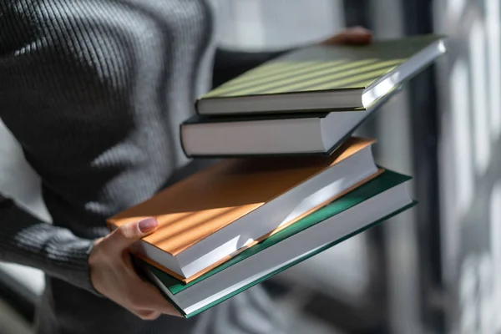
(1) How far away from the viewer does the teal green book cover at [293, 230] sit?
Solution: The depth is 77.6 cm.
(2) How far away from the viewer does the orange book cover at [225, 197] sit?
Solution: The depth is 80.7 cm.
(3) What is the longest measurement of the teal green book cover at [293, 230]?
Solution: Roughly 22.4 cm at its longest.
